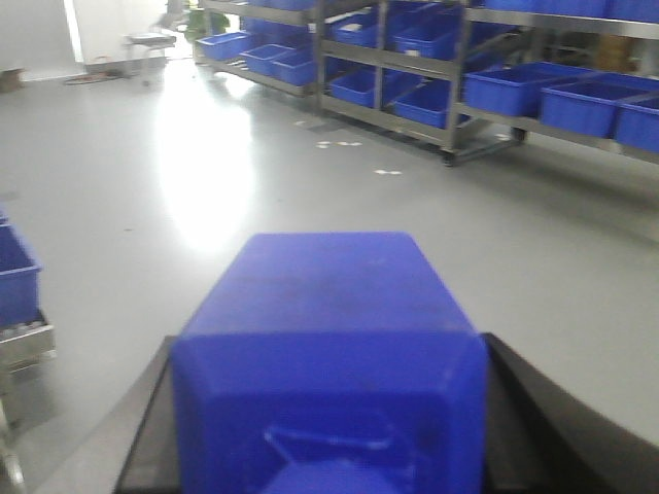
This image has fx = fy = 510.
does pixel (102, 248) exceed 1 m in distance from the camera
Yes or no?
=> Yes
In terms of distance to the camera, which is greater: pixel (589, 382) or pixel (315, 367)?
=> Pixel (589, 382)
Which of pixel (439, 64) and pixel (587, 473) is at the front, depth-wise?
=> Pixel (587, 473)
Estimate how far from the lens pixel (145, 197) is.
=> 2.67 m
2 m — is pixel (396, 180) closer than that to the camera? Yes or no?
=> No
Say how far pixel (589, 382) is from pixel (396, 180).
=> 1.58 m
